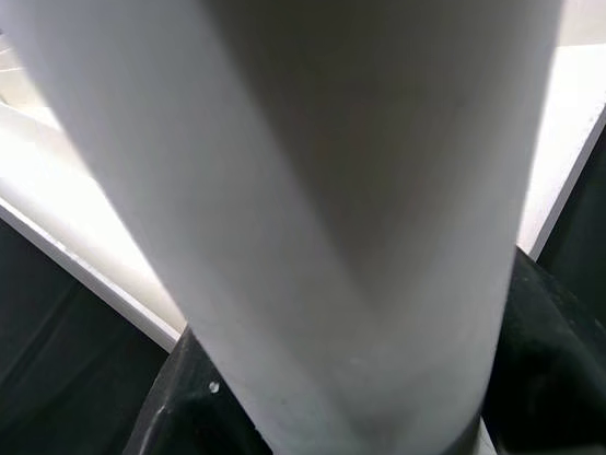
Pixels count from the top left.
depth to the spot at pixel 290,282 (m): 0.061
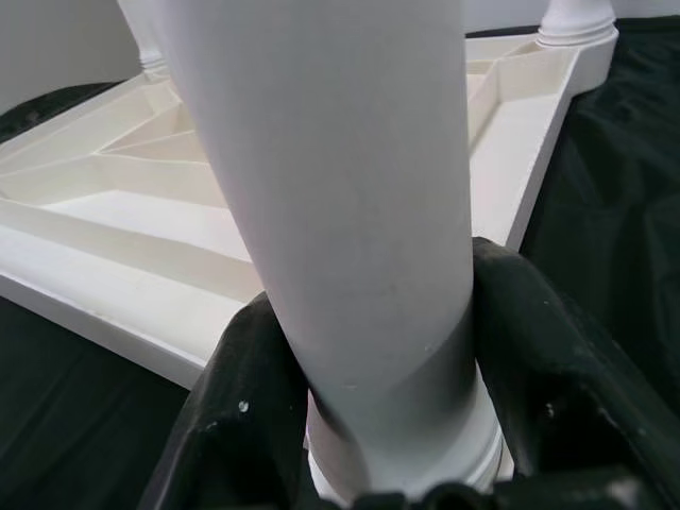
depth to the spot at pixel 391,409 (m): 0.071
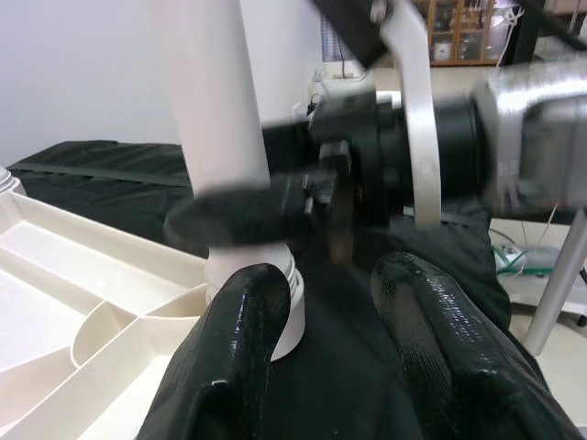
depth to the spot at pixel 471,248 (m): 0.281
